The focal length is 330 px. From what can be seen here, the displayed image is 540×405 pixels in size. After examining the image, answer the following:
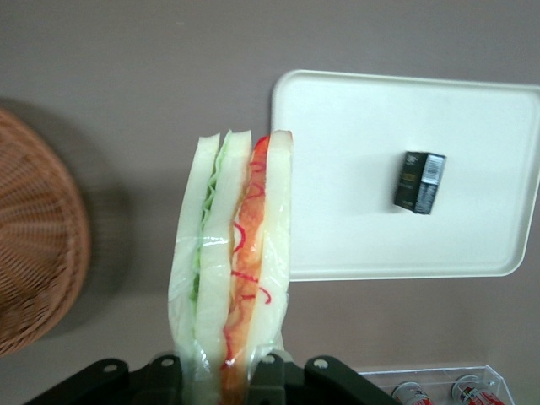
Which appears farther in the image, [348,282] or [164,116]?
[348,282]

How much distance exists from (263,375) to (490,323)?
54.9cm

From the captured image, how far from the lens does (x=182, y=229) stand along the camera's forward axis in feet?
0.433

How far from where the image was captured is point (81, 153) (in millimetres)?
381

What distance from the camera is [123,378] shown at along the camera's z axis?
0.099m

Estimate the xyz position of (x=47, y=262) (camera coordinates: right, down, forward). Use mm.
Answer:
(-267, 67, 386)

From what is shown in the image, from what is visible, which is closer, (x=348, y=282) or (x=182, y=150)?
(x=182, y=150)

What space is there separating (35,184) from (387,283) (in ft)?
1.526

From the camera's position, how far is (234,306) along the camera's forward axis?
4.56 inches

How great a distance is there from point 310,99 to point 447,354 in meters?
0.441

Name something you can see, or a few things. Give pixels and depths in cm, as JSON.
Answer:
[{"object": "basket", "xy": [34, 245], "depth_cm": 37.9}, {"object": "sandwich", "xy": [236, 253], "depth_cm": 12.2}]

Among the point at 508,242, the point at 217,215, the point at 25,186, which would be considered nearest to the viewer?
the point at 217,215

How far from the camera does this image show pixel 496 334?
1.677ft

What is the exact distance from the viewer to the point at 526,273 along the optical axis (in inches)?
19.47

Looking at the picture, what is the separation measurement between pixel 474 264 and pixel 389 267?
0.134 meters

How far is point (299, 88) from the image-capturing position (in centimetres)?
39.6

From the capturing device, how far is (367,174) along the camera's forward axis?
430 millimetres

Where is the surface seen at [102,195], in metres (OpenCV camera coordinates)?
(-0.205, -0.014, 0.394)
